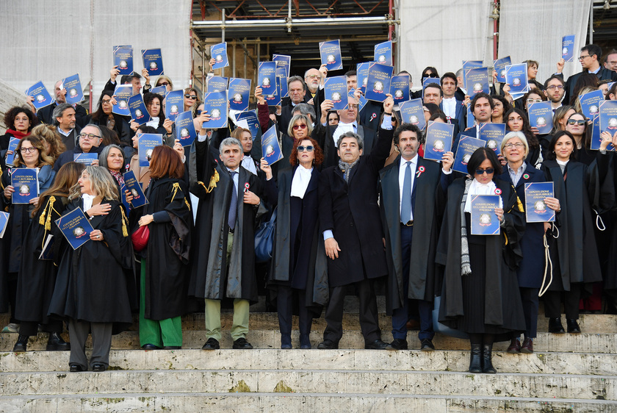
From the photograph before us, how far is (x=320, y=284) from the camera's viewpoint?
7023 mm

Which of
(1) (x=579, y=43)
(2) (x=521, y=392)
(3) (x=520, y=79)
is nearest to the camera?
(2) (x=521, y=392)

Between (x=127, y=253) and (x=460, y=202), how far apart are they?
9.55 feet

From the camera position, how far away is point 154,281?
7.11 metres

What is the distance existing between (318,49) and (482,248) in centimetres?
1346

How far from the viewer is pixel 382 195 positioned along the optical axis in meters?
7.25

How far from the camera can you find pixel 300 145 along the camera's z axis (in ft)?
24.4

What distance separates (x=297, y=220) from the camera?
23.9ft

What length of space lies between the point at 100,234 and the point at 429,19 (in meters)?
8.95

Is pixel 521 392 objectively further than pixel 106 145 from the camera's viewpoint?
No

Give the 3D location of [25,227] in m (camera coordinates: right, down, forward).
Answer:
(-2.70, 0.20, 7.59)

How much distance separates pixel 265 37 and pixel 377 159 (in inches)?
467

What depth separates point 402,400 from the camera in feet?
19.6

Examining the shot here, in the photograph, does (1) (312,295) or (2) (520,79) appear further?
(2) (520,79)

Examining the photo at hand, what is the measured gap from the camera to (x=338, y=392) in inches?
249

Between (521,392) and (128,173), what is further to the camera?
(128,173)

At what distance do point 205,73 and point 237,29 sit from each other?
167 cm

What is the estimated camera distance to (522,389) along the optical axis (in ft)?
20.1

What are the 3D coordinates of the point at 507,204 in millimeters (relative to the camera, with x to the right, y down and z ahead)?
(1660, -15, 6648)

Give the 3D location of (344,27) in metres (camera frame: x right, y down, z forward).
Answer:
(0.69, -3.41, 15.19)

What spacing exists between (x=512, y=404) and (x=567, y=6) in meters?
9.74

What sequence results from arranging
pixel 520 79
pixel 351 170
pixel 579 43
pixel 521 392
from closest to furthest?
1. pixel 521 392
2. pixel 351 170
3. pixel 520 79
4. pixel 579 43

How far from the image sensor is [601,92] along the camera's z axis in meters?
8.08
